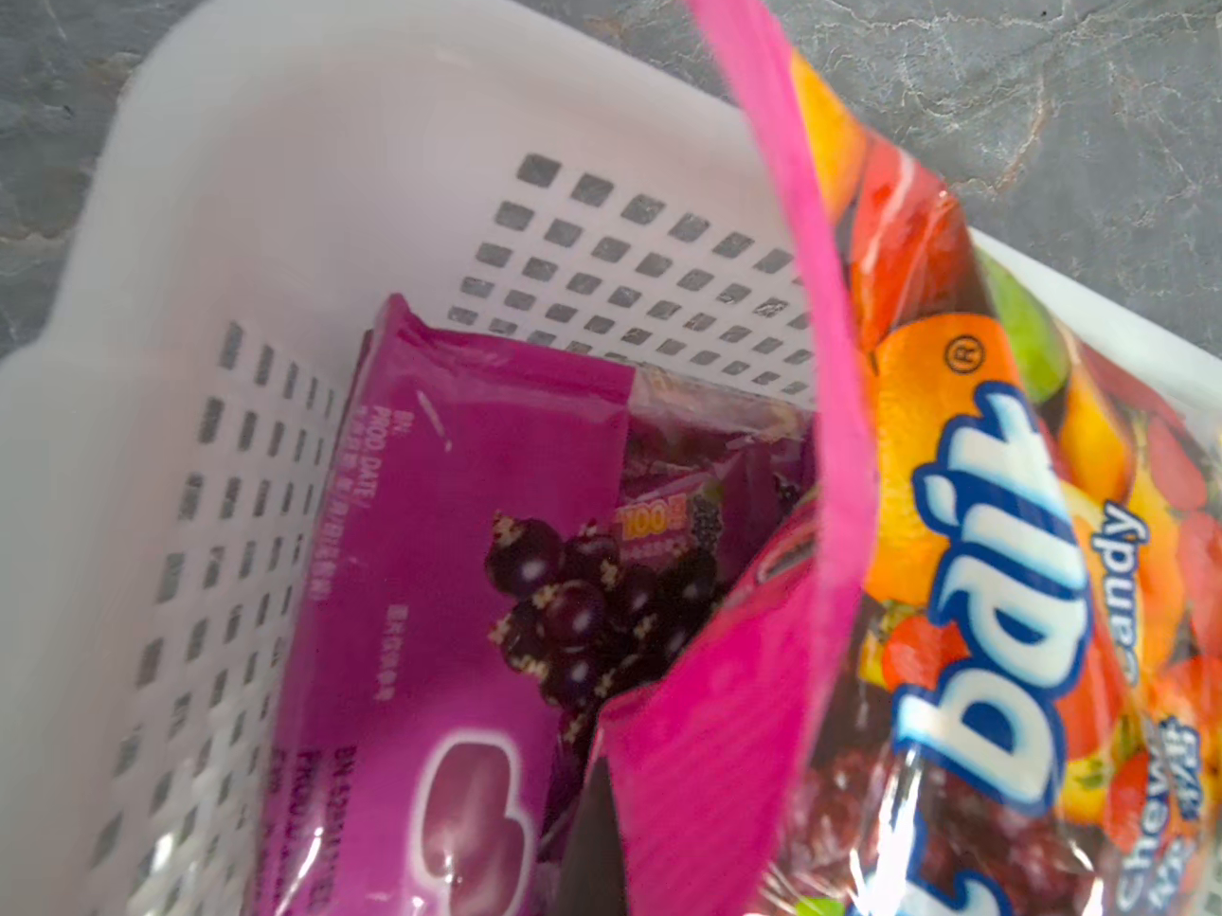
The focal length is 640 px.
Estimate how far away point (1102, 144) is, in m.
0.364
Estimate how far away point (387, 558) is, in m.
0.113
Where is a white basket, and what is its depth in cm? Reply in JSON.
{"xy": [374, 134], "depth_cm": 10.1}
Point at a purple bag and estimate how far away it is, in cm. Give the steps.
Location: (481, 442)
Edge pixels: (295, 641), (537, 689)
Size in the image = √((537 − 295)² + (689 − 641)²) = 247 px
Real size ≈ 4.7 cm
Distance = focal length × real size / size in the image = 640 × 4.7 / 247 = 12.2 cm
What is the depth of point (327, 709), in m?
0.107
